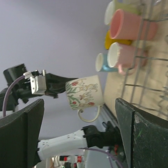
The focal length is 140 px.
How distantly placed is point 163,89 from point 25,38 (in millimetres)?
646

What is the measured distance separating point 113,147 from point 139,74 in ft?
1.096

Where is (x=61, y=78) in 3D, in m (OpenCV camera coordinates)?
(-0.076, -0.019, 0.461)

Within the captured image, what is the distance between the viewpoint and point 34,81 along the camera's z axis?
1.188ft

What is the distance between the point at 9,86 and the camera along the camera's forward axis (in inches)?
16.97

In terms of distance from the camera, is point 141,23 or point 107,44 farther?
point 107,44

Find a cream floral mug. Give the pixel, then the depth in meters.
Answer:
(85, 92), 0.424 meters

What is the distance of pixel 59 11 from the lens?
2.227 feet

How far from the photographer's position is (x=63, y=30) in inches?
27.89

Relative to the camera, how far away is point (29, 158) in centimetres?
10.3

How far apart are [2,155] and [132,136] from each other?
0.083 metres

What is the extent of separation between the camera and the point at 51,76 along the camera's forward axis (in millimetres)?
427

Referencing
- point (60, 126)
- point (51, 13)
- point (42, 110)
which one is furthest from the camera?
point (60, 126)

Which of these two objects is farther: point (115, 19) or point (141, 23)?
point (115, 19)

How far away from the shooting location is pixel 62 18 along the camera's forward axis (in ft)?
2.263

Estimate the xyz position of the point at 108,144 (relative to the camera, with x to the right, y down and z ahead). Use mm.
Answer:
(103, 258, 581)

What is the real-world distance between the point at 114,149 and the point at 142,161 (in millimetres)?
571

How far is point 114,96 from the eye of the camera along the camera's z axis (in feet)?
2.243
